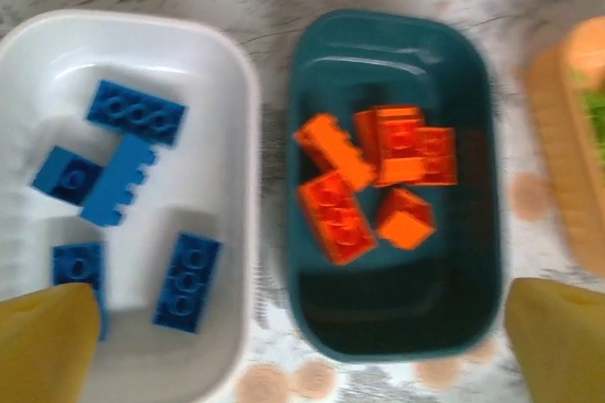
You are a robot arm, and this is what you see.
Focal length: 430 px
Relative to the gripper's current aim, how far over and up or down is the teal bin at (395, 305) (inches)?
=> 3.2 in to the right, 8.0 in down
Quick one: fingertip distance to the orange bin at (604, 227) (inches)?
=> roughly 14.1 in
How far ahead, along the approach direction, is the blue brick at (188, 282) from the gripper fingers (inches)?
=> roughly 6.3 in
Give the horizontal offset in the image from the fingertips to the blue brick at (188, 282). In inches, please.
=> 2.9 in to the left
Forward distance along the gripper's axis, fingertips to the teal bin at (395, 305) (inches)?
=> roughly 7.5 in
